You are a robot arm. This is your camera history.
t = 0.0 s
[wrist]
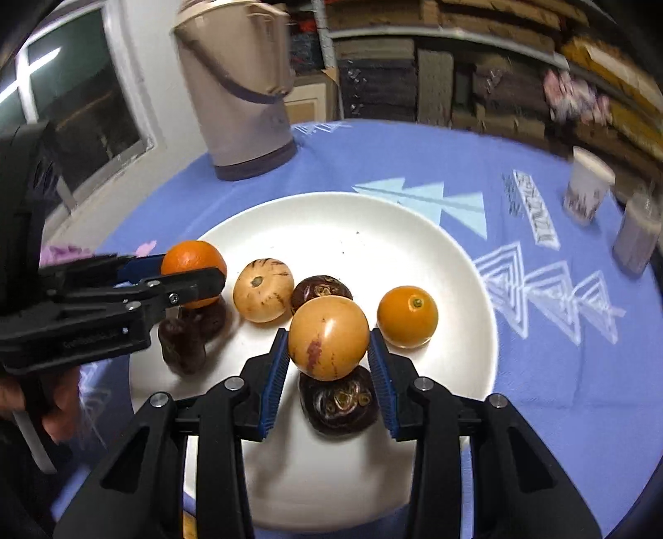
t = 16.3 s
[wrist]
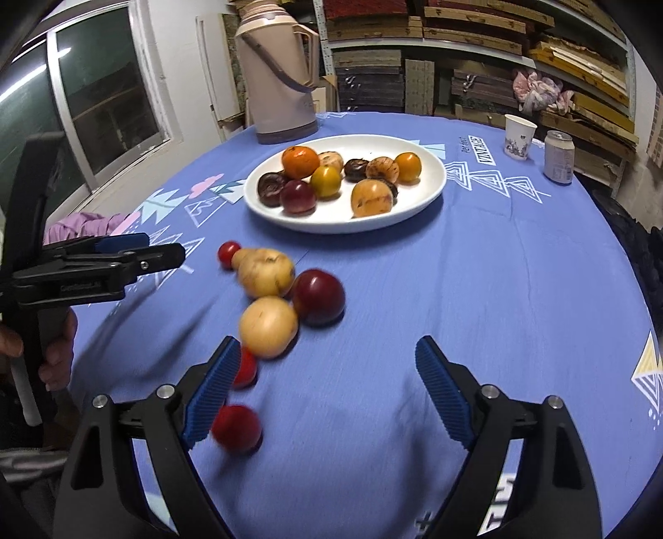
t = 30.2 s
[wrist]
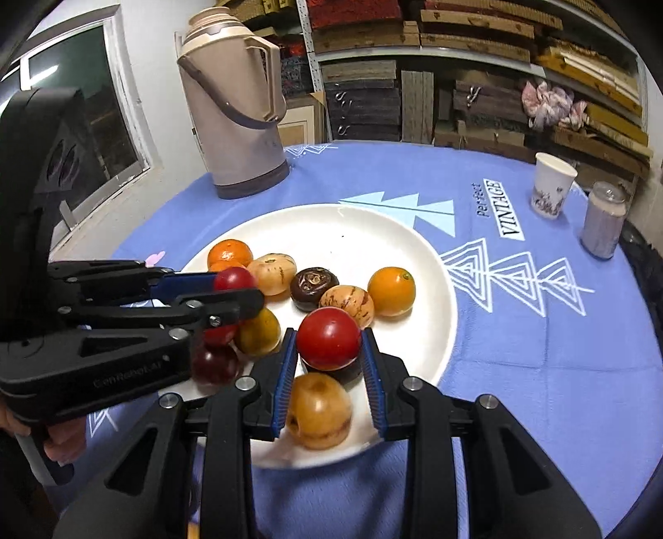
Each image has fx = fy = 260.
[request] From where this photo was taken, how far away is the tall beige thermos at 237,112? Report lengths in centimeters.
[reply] 31.8cm
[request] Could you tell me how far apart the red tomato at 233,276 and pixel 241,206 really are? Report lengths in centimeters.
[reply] 30.1cm
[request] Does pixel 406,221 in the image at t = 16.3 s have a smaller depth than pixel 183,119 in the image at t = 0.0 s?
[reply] yes
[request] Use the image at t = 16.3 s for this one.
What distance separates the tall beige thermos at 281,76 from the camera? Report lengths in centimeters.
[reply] 40.6cm
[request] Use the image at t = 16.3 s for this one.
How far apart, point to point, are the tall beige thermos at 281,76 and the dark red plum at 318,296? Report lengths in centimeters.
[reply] 49.3cm
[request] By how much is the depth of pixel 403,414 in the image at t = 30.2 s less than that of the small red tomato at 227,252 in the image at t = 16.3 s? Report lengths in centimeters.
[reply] 17.0cm
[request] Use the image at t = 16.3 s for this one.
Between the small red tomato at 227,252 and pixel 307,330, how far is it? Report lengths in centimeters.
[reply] 11.4cm
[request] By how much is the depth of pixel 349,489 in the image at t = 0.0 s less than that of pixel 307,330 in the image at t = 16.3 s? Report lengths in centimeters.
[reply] 9.2cm
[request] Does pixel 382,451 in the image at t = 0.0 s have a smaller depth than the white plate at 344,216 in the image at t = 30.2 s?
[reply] yes
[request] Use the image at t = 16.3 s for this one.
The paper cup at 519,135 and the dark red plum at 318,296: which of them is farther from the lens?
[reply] the paper cup
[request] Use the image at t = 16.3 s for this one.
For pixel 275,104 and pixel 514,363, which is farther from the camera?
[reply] pixel 275,104
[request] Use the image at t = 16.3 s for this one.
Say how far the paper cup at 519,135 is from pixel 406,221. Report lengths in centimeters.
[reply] 36.4cm
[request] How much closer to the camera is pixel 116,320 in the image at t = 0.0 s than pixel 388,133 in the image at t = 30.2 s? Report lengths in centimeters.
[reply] 109.6cm
